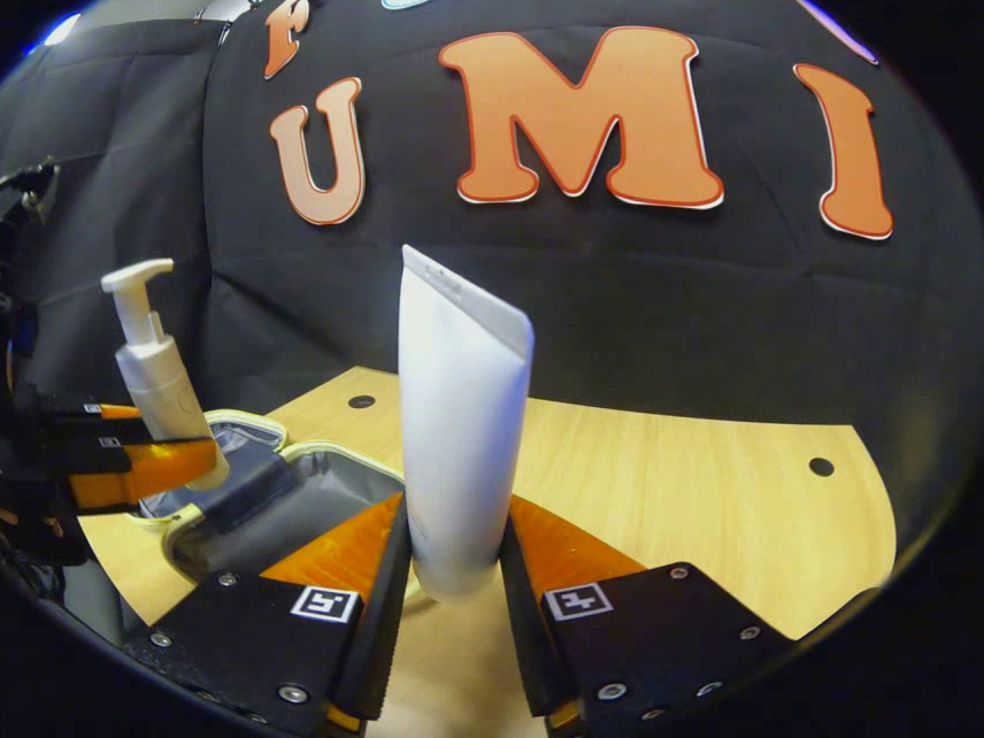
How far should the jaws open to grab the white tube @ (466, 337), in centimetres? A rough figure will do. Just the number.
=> 3
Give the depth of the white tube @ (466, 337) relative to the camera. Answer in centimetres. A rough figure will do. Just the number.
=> 8
